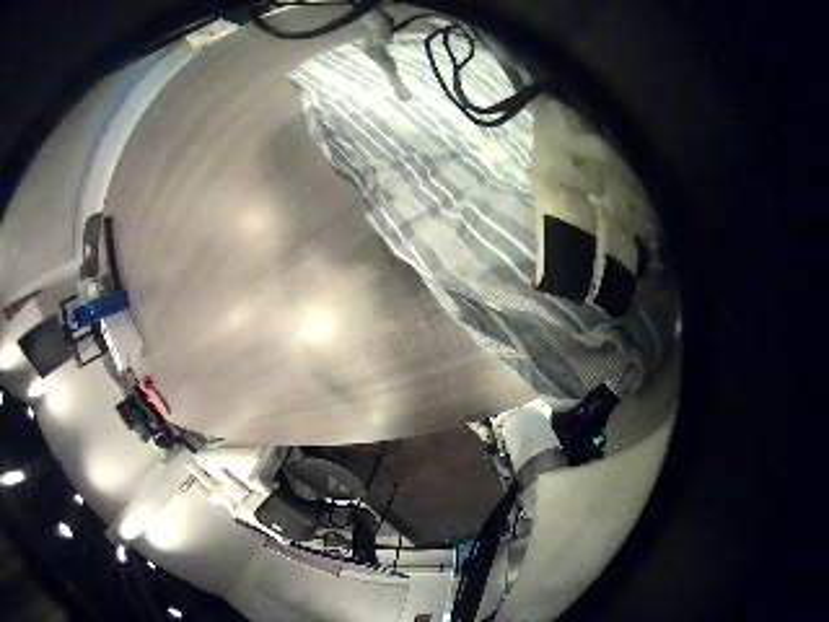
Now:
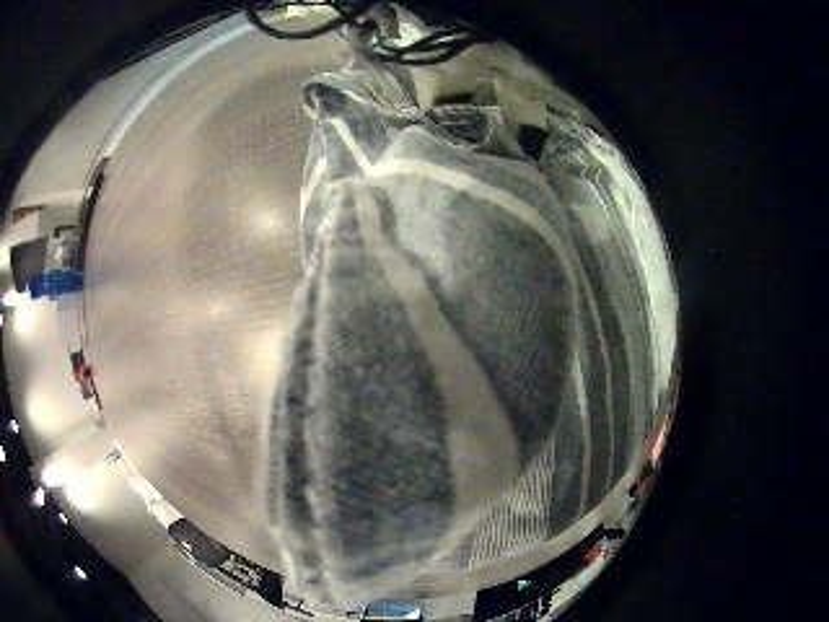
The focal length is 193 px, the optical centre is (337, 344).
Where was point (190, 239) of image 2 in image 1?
[274, 171]
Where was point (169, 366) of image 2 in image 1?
[270, 234]
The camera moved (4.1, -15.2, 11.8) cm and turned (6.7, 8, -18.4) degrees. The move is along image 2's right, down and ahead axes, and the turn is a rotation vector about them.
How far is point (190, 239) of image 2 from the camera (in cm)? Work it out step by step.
In image 1: (274, 171)
Lens distortion: too large to triangulate
Depth by eye: about 7.7 cm
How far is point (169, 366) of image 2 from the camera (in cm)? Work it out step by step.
In image 1: (270, 234)
Lens distortion: too large to triangulate
Depth by eye: about 10.2 cm
